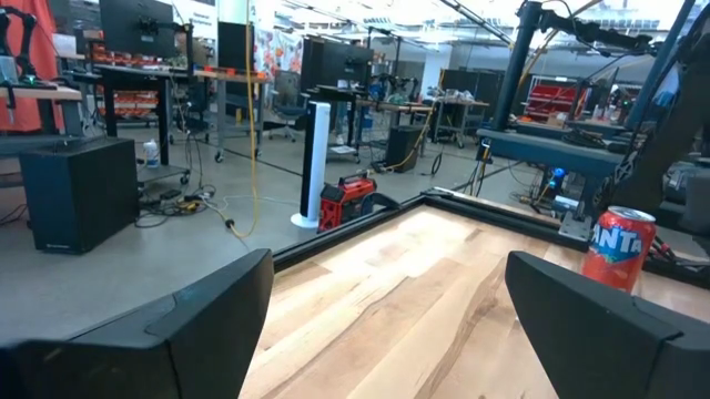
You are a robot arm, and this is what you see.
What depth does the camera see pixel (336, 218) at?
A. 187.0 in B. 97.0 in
B
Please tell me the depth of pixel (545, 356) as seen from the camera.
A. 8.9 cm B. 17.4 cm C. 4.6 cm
A
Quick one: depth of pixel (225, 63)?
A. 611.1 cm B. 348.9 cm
B
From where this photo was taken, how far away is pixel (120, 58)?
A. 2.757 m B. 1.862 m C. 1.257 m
A
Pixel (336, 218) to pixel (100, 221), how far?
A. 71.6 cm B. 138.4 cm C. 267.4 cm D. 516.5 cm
B
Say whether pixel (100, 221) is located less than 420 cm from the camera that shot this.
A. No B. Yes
B
